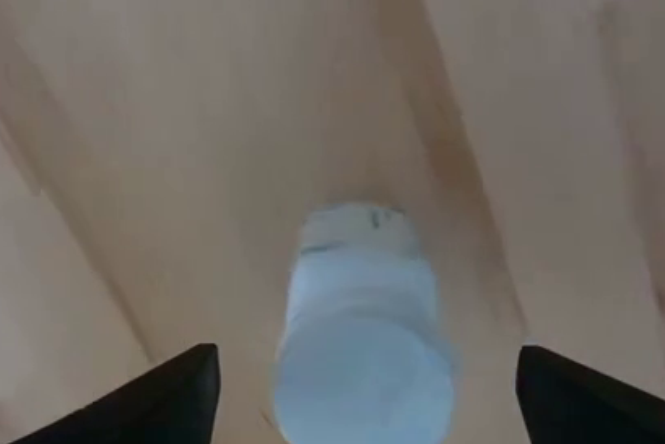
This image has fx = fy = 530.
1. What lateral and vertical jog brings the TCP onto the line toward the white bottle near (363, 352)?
left 0.3 cm / up 0.6 cm
